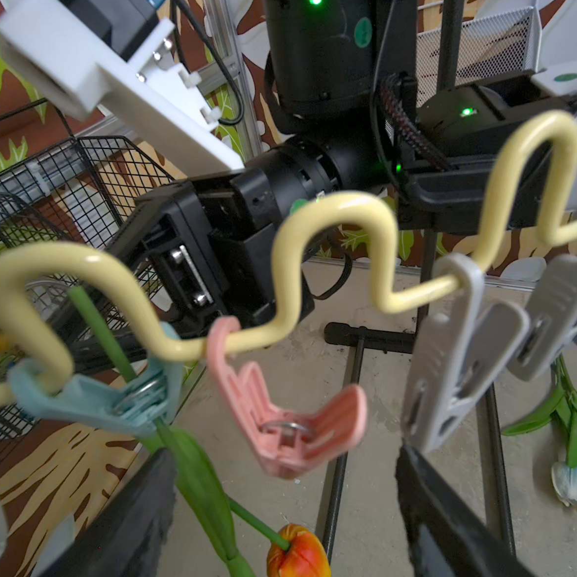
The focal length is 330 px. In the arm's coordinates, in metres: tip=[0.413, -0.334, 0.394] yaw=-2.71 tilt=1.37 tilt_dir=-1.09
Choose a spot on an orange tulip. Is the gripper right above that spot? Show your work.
Orange tulip: pixel (307, 549)
Spot straight below the gripper: below the image
Error right in the image ≈ -0.017 m
Error up in the image ≈ 0.015 m
Image right, in the arm's axes = (cos(yaw), sin(yaw)) = (cos(-2.71), sin(-2.71)) = (-0.908, -0.418)
Image up, in the arm's axes = (-sin(yaw), cos(yaw)) = (0.418, -0.908)
Move = error right * image right + error up * image up = -0.017 * (-0.908, -0.418) + 0.015 * (0.418, -0.908) = (0.022, -0.007) m
New position = tip + move = (0.413, -0.334) + (0.022, -0.007) = (0.435, -0.341) m
Distance to move = sqrt(0.022^2 + (-0.007)^2) = 0.023 m
Lined up (within 0.02 m)? 0.023 >= 0.02, so no
